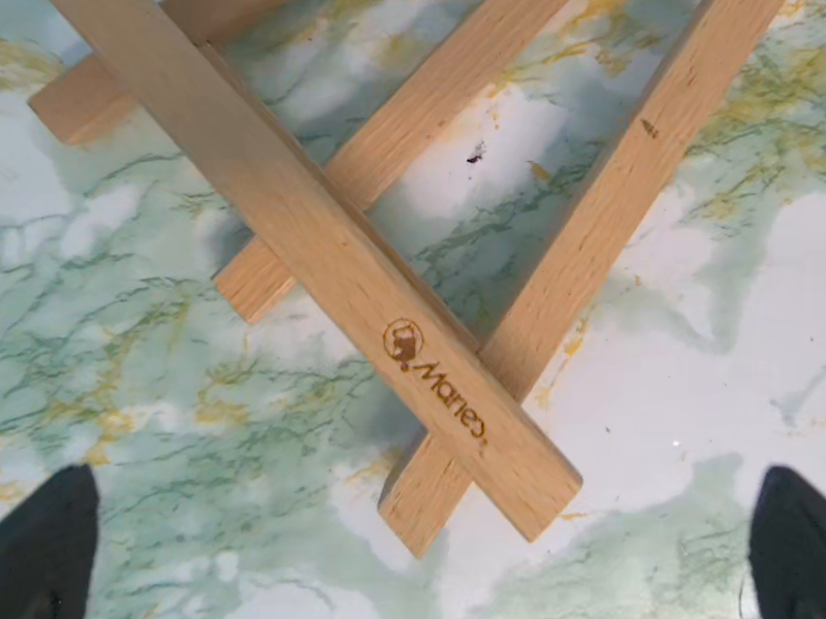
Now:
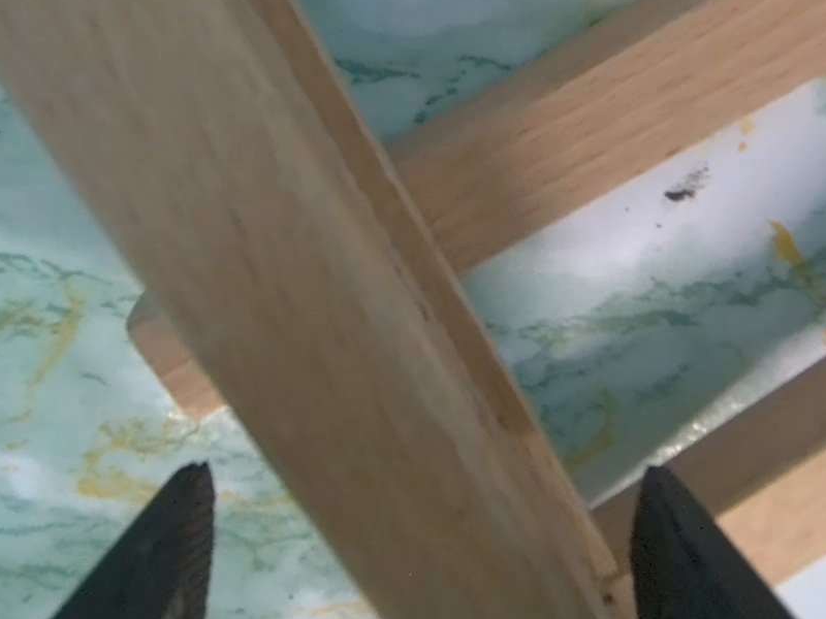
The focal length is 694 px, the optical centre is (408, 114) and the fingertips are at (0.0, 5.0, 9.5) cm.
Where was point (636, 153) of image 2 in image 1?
[423, 129]
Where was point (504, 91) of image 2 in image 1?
[364, 124]
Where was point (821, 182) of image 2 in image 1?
[544, 133]
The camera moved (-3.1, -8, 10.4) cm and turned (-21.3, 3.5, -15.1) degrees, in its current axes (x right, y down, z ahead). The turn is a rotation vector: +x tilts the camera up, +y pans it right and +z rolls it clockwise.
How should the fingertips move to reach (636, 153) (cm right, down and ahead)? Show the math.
In image 1: (423, 129)
Lens distortion: small
With the camera's turn undone = (423, 129) rotated by (21.3, -3.5, 15.1) degrees = (411, -138)
Parallax in y = -138 - 153 = -291 px
Pixels from centre = -138 - 114 = -252 px
Depth = (focal length * move down - pixels from centre * move ahead) / parallax = (694 * (-8) - (-252) * 10.4) / (-291) = (-5552 - (-2620.8)) / (-291) = -2931.2 / (-291) = 10.1 cm
Right of the camera = (x - centre x) * depth / focal length = (636 - 408) * 10.1 / 694 = 3.3 cm
Down from the camera = (y - centre y) * depth / focal length = (153 - 114) * 10.1 / 694 = 0.6 cm
Offset = (right, down, depth) - fingertips = (3.3, 0.6, 10.1) - (0.0, 5.0, 9.5) = (3.3, -4.4, 0.6) cm
Between the fingers? no
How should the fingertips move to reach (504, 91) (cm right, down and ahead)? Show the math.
In image 1: (364, 124)
Lens distortion: small
With the camera's turn undone = (364, 124) rotated by (21.3, -3.5, 15.1) degrees = (351, -162)
Parallax in y = -162 - 91 = -253 px
Pixels from centre = -162 - 114 = -276 px
Depth = (focal length * move down - pixels from centre * move ahead) / parallax = (694 * (-8) - (-276) * 10.4) / (-253) = (-5552 - (-2870.4)) / (-253) = -2681.6 / (-253) = 10.6 cm
Right of the camera = (x - centre x) * depth / focal length = (504 - 408) * 10.6 / 694 = 1.5 cm
Down from the camera = (y - centre y) * depth / focal length = (91 - 114) * 10.6 / 694 = -0.4 cm
Offset = (right, down, depth) - fingertips = (1.5, -0.4, 10.6) - (0.0, 5.0, 9.5) = (1.5, -5.4, 1.1) cm
Between the fingers? no
